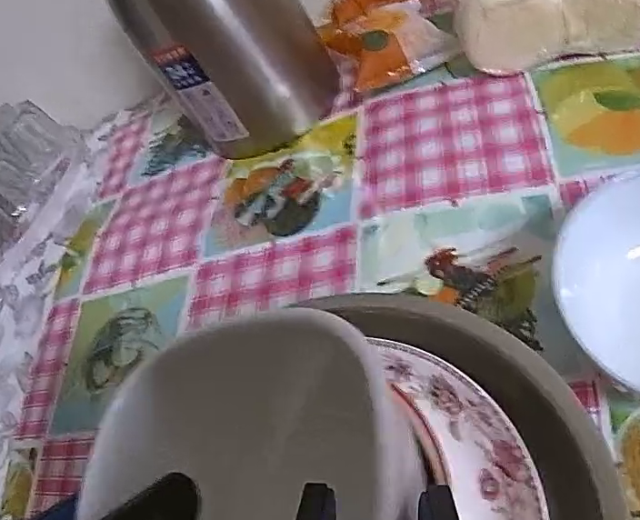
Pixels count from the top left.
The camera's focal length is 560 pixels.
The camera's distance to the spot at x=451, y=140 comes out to 0.36 metres.
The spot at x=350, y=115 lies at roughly 0.43 metres from the camera.
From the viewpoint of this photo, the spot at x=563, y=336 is 0.25 metres away.
